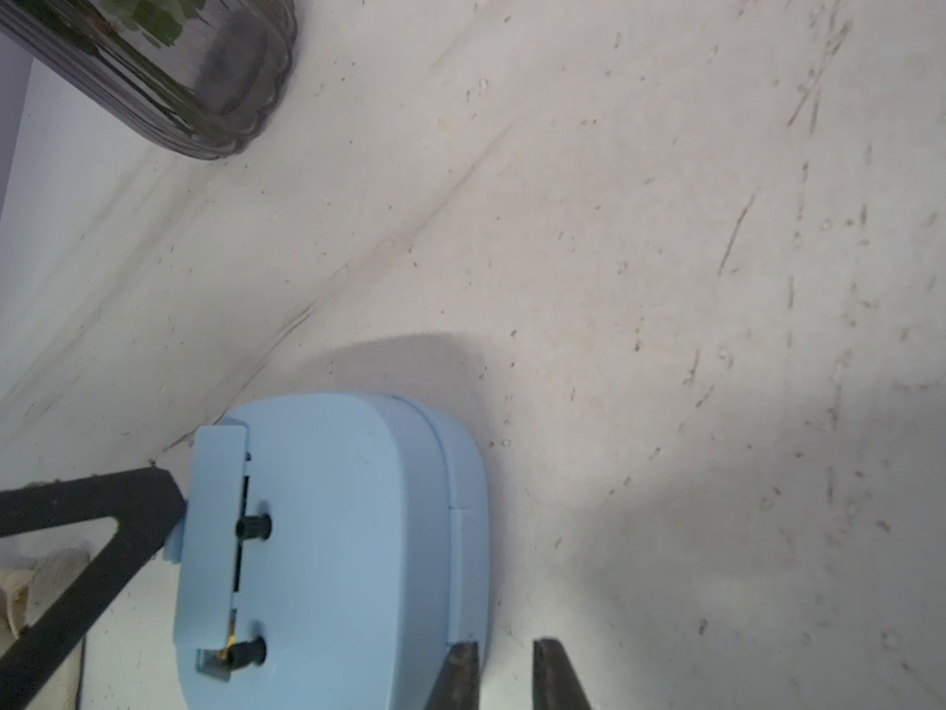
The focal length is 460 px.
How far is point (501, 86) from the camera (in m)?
0.158
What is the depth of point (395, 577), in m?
0.103
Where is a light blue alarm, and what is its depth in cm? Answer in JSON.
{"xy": [327, 544], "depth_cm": 11.4}
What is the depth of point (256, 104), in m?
0.219
